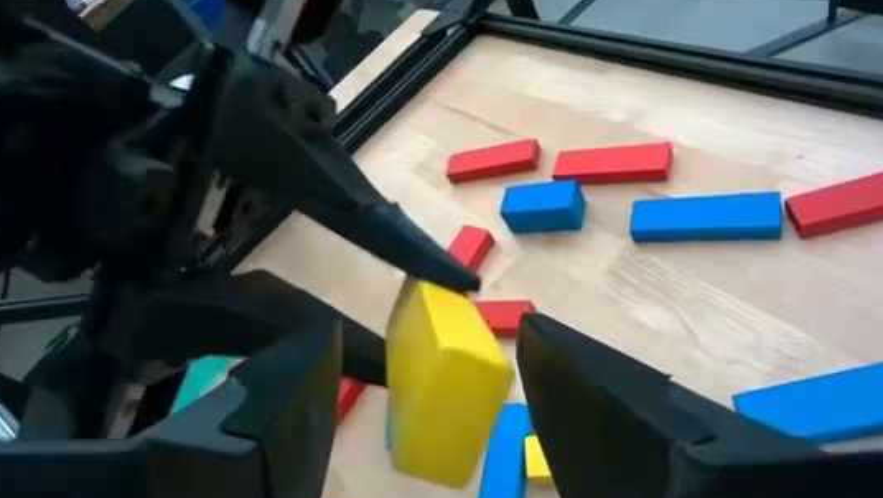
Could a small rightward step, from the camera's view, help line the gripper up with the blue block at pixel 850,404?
yes
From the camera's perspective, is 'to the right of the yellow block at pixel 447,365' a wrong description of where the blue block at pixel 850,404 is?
no
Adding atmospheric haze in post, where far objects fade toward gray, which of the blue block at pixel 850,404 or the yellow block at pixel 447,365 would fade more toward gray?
the blue block
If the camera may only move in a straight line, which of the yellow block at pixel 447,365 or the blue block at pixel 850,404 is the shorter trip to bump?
the yellow block
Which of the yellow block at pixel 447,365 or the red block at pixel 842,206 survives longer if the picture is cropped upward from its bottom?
the red block
